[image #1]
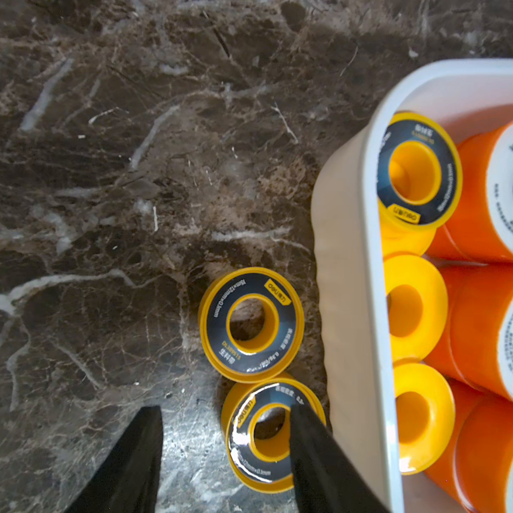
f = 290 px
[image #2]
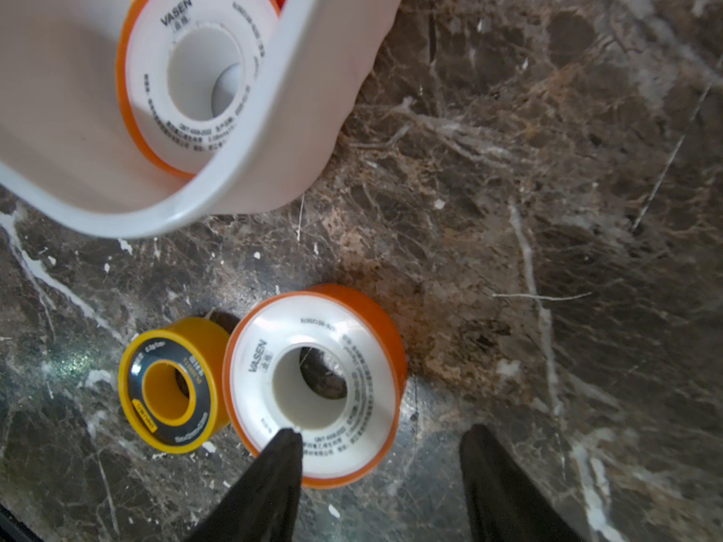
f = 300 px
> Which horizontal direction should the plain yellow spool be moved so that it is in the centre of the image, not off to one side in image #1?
left
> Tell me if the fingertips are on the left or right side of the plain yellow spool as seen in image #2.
right
